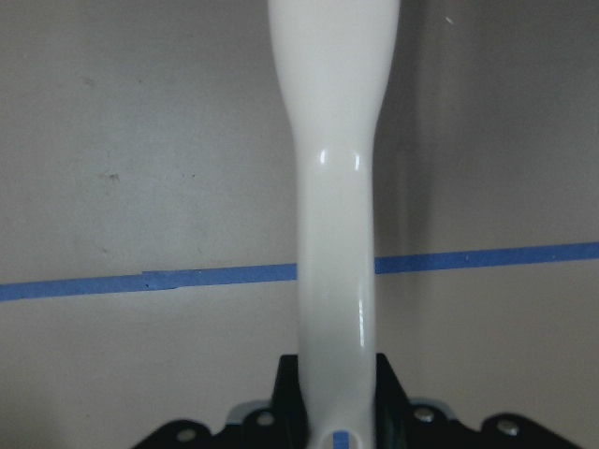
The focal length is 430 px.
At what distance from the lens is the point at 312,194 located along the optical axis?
0.129 metres

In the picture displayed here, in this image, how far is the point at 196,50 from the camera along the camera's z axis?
0.638ft

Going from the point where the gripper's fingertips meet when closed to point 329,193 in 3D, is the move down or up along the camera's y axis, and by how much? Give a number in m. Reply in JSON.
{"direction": "up", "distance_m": 0.067}

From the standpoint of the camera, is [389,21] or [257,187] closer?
[389,21]

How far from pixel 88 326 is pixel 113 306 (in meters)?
0.021

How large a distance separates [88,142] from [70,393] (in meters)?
0.151

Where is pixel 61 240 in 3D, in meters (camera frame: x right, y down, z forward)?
(-0.123, 0.008, 0.224)

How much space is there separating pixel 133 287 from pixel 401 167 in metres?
0.154

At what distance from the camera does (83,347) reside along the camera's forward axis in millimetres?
246

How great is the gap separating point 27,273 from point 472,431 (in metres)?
0.224

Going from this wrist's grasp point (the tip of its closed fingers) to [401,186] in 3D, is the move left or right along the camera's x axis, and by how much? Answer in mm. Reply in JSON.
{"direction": "right", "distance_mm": 38}

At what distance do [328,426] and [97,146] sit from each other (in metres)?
0.165

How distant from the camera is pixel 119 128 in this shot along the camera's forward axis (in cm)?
20.5

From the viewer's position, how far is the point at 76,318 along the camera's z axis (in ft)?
0.785

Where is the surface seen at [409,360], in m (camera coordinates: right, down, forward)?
(0.063, 0.079, 0.253)

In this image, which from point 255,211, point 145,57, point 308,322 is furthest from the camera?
point 255,211

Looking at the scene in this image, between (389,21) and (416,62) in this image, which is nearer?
(389,21)

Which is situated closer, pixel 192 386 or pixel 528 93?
pixel 528 93

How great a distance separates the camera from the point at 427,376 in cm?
25.8

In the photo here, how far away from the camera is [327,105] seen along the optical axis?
12.9cm

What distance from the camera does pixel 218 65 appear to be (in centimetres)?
19.7

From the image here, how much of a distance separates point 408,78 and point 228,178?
0.097 metres

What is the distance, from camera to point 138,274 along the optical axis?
0.231 meters

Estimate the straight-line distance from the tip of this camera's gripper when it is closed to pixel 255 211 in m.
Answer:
0.095

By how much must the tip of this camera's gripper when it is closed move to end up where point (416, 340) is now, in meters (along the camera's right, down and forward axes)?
(0.054, 0.008, 0.088)

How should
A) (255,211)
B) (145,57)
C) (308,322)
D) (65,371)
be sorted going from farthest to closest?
(65,371)
(255,211)
(145,57)
(308,322)

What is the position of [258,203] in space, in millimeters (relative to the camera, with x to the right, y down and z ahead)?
(-21, -11, 219)
